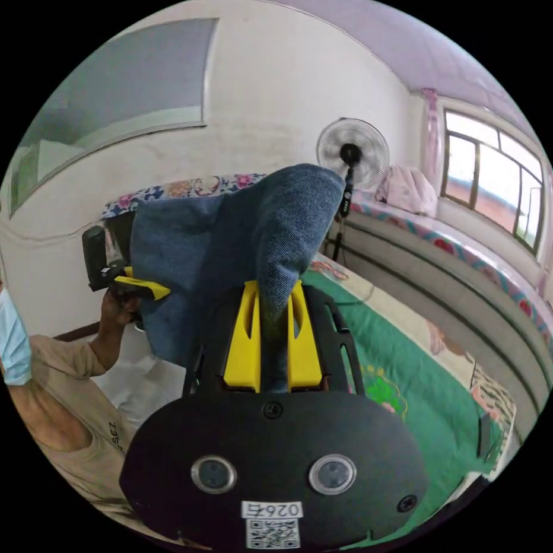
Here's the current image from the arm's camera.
Q1. Work out how far the surface at column 406, row 209 is from the camera's viewpoint. Report lengths in mm. Digits only.
A1. 1619

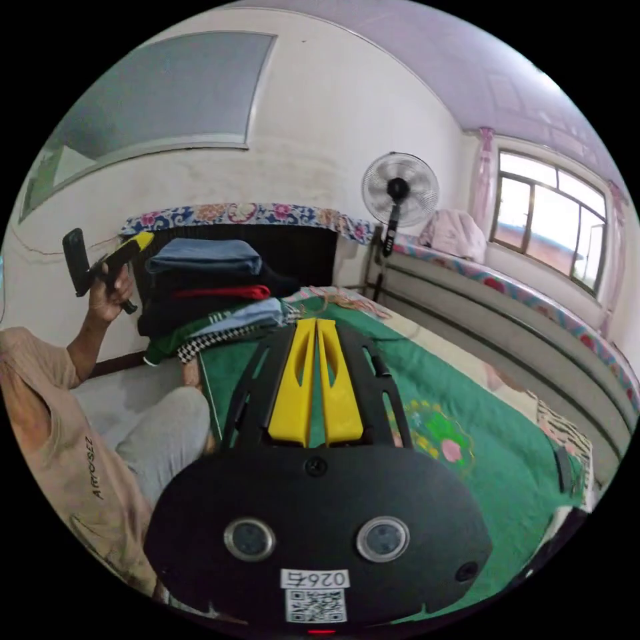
Q2. Work out how far the surface at column 249, row 229 is from the camera's viewpoint. Report lengths in mm. Digits only.
A2. 1089

